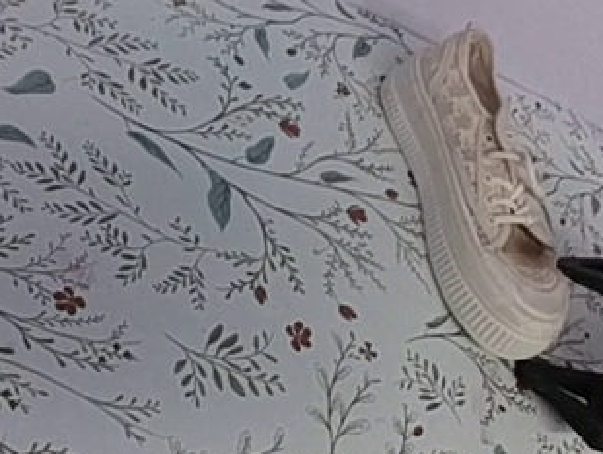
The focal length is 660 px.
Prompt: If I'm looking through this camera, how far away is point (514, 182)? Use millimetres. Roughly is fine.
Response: 440

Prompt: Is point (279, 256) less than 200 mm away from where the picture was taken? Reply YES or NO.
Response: NO

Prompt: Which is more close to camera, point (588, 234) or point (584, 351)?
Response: point (584, 351)

